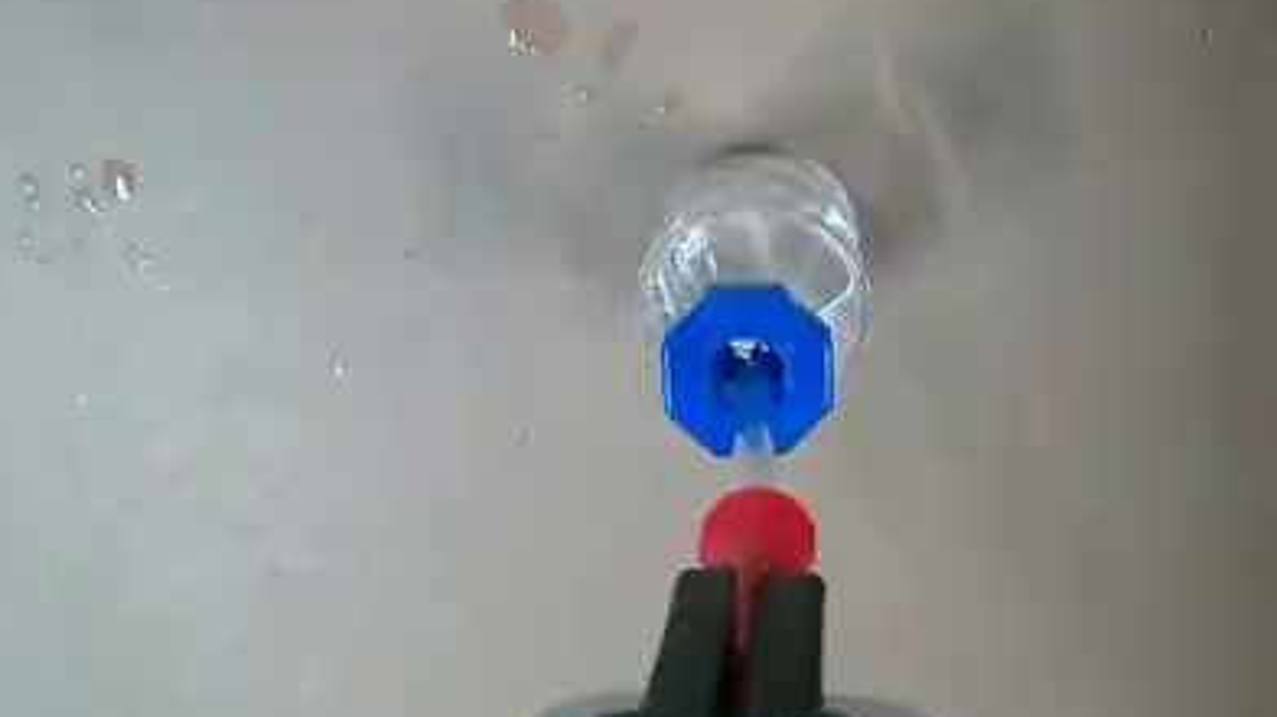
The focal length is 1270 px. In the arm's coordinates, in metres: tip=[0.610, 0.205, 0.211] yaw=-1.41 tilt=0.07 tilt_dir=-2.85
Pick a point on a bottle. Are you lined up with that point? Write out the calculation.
Bottle: pixel (750, 268)
Spot straight below the gripper: (779, 372)
Offset right in the image ≈ -0.006 m
Offset up in the image ≈ 0.016 m
Image right, in the arm's axes = (cos(yaw), sin(yaw)) = (cos(-1.41), sin(-1.41)) = (0.160, -0.987)
Image up, in the arm's axes = (-sin(yaw), cos(yaw)) = (0.987, 0.160)
Move = offset right × image right + offset up × image up = -0.006 × (0.160, -0.987) + 0.016 × (0.987, 0.160) = (0.015, 0.008) m
New position = tip + move = (0.610, 0.205) + (0.015, 0.008) = (0.625, 0.213) m
Length of the move = √(0.015² + 0.008²) = 0.017 m
Lined up (within 0.02 m)? 0.017 < 0.02, so yes
